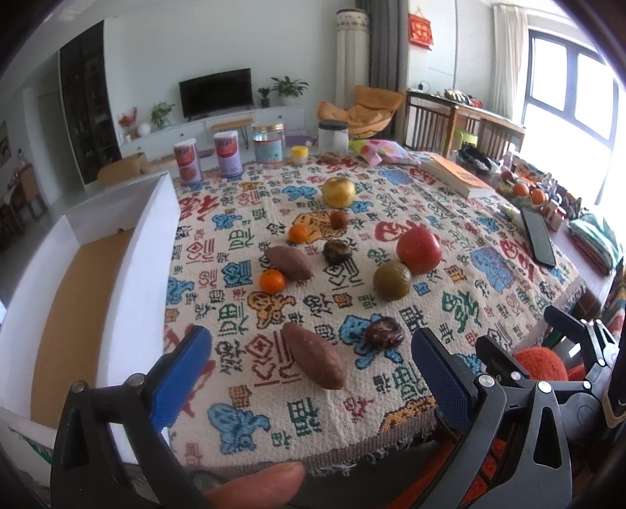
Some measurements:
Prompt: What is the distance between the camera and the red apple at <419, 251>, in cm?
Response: 30 centimetres.

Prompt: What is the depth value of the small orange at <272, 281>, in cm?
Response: 30 centimetres.

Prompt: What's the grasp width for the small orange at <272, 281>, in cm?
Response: 4 centimetres.

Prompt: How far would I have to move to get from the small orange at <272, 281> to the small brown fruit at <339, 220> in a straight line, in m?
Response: 0.17 metres.

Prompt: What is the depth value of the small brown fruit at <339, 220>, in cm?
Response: 40 centimetres.

